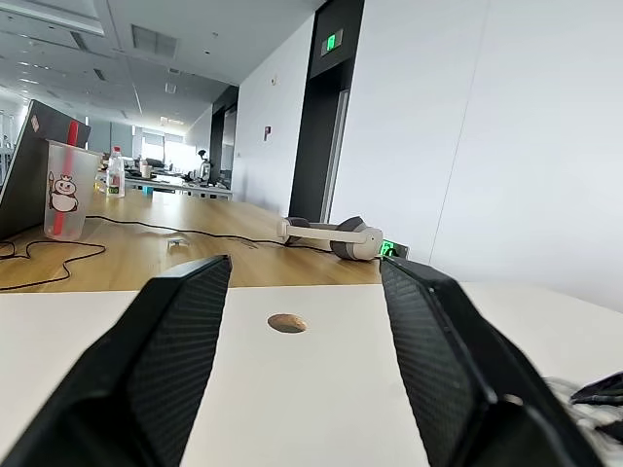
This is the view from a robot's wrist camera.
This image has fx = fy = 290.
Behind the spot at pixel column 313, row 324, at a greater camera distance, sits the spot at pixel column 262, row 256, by 12 in.
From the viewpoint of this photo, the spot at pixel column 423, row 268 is 3 in away.
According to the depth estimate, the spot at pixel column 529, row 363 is 2 in from the camera.
